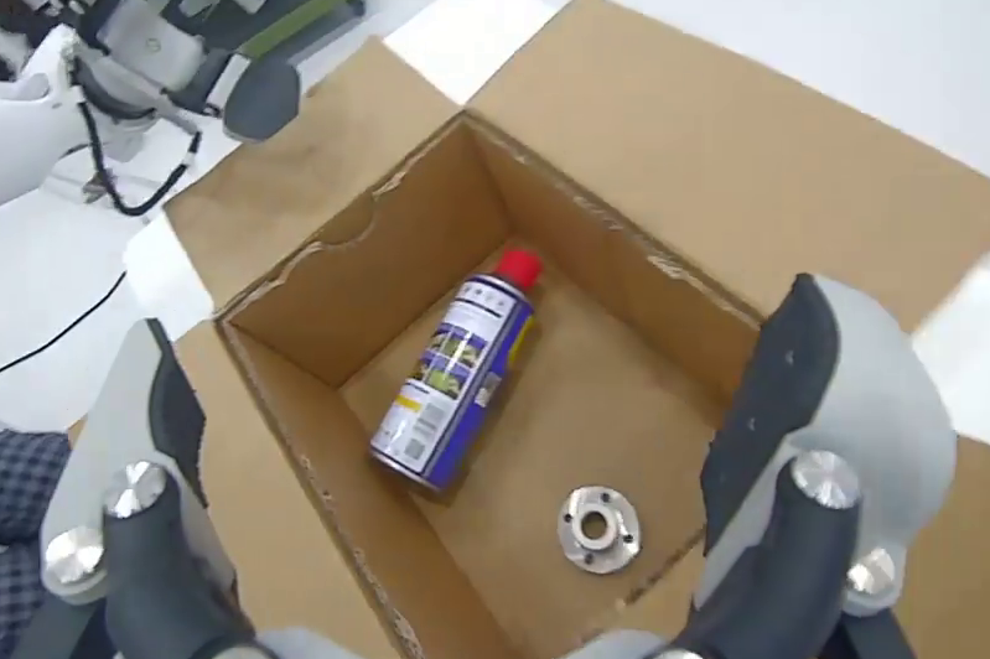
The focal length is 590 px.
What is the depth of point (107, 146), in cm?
43.3
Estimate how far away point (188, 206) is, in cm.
45.6
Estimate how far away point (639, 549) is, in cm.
39.5
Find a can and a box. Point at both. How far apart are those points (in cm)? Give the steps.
Can: at (435, 418), depth: about 42.2 cm
Box: at (672, 181), depth: about 33.1 cm
Offset in the image plane: about 20.7 cm
Depth offset = 42.2 - 33.1 = 9.1 cm
Total distance = sqrt(offset in the image plane^2 + depth offset^2) = sqrt(20.7^2 + 9.1^2) = 22.6 cm
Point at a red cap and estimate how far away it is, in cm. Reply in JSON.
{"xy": [518, 268], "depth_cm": 48.4}
